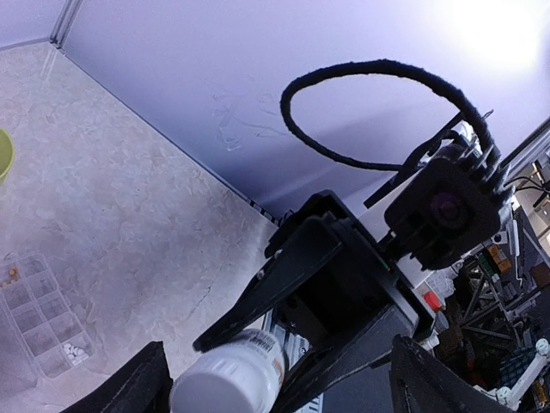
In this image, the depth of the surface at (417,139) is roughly 58 centimeters.
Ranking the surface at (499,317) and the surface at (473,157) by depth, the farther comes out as the surface at (499,317).
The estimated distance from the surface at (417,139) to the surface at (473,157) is 56 centimeters.
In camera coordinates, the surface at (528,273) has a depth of 269 centimeters.
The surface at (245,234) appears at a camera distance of 55 centimeters.
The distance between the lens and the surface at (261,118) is 61 centimeters.
